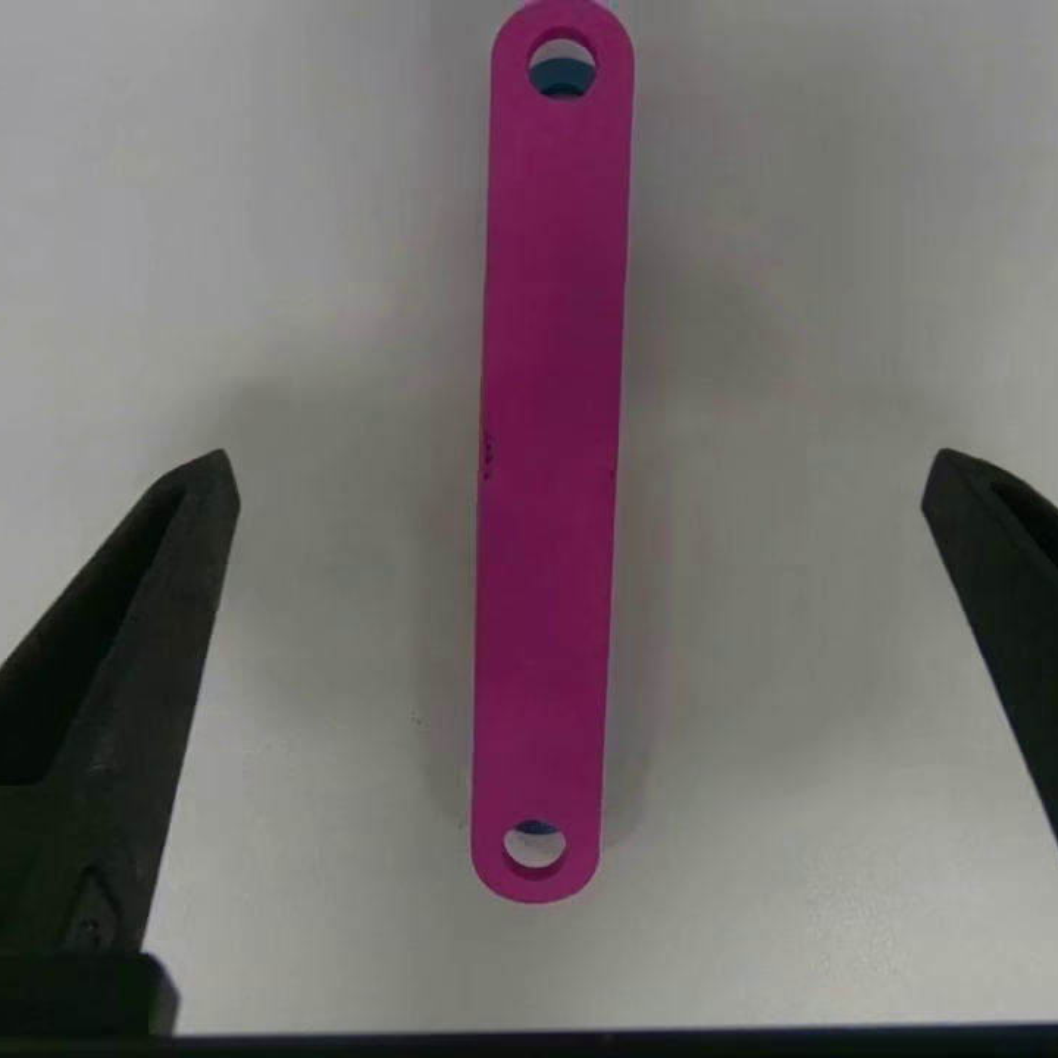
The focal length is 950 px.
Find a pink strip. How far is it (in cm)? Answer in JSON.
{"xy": [560, 137], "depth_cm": 12.7}
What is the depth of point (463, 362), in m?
0.149
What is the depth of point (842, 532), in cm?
15.0
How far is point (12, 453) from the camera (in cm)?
15.4
